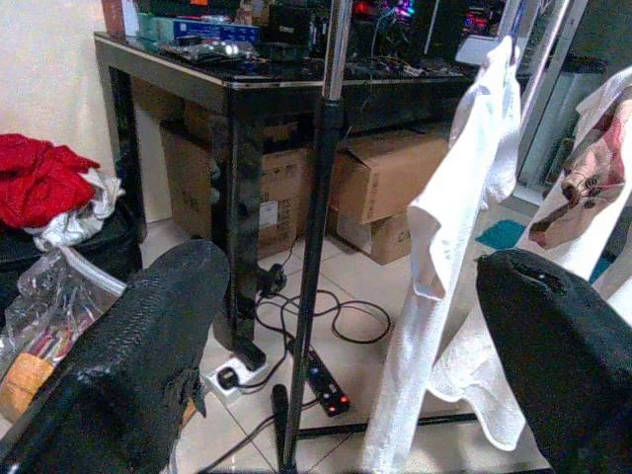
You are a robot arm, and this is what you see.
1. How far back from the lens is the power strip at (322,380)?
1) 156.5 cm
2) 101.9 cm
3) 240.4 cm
2
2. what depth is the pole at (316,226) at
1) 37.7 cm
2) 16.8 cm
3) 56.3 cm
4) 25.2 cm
3
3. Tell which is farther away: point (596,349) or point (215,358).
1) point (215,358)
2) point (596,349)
1
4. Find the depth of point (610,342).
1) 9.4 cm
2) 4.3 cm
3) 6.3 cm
3
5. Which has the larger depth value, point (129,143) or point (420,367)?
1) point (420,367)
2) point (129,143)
2
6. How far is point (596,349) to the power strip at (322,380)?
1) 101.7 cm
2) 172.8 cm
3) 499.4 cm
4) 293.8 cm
1
